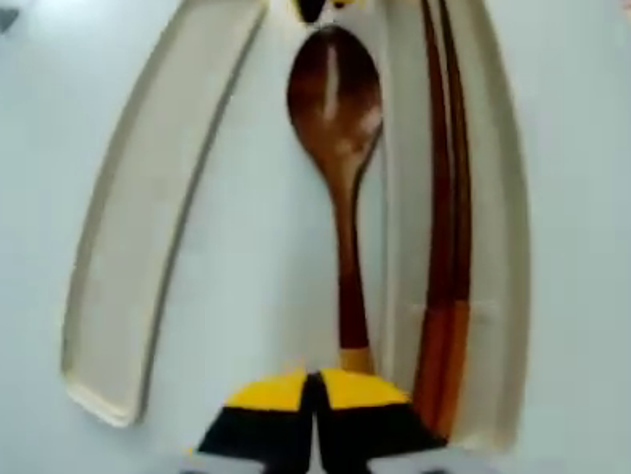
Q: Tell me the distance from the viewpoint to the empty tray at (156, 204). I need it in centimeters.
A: 14.1 cm.
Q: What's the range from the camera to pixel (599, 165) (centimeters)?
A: 12.0 cm.
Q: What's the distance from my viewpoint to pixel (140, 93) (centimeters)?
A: 15.1 cm.
